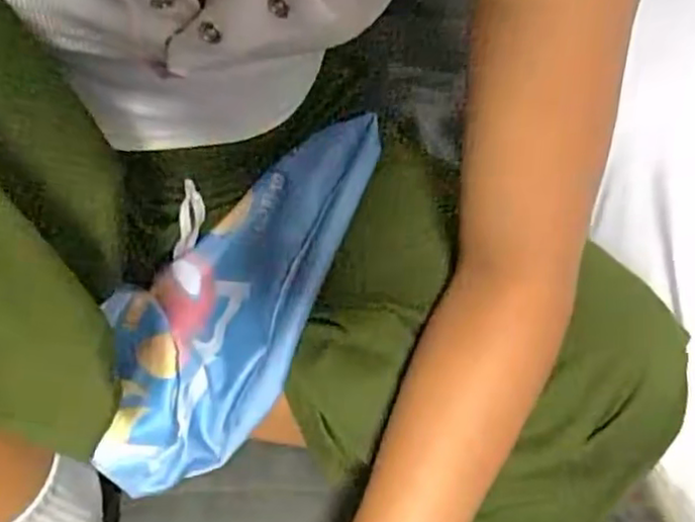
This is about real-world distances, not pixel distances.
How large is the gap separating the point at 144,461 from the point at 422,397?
0.728ft

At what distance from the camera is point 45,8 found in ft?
0.861

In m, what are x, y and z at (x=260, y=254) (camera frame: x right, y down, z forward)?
(-0.058, -0.004, 0.455)

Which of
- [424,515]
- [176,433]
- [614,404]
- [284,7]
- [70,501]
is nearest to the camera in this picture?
[284,7]

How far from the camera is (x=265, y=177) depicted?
1.487 feet

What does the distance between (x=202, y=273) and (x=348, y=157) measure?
0.429 ft

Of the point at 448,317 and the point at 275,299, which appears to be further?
the point at 275,299

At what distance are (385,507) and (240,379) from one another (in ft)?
0.456

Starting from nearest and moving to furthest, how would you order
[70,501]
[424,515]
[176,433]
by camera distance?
[424,515]
[70,501]
[176,433]

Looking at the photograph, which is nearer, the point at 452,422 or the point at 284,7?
the point at 284,7

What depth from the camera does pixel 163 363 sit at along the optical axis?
1.468 ft

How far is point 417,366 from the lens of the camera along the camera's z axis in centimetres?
35.0

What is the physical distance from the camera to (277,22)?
0.257 metres

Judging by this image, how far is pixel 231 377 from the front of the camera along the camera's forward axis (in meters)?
0.437

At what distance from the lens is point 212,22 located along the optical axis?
0.265 m

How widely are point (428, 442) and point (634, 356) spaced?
12.8 cm

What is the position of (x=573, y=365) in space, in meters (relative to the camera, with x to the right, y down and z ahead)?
(0.125, 0.058, 0.377)

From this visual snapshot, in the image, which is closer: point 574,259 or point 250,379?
point 574,259

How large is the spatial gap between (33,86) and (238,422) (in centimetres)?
25.4

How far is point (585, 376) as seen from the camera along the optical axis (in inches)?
14.62

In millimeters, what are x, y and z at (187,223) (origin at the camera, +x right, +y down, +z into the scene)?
(-103, -24, 441)

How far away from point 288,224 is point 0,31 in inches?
8.91

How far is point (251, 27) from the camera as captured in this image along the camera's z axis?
0.262 meters
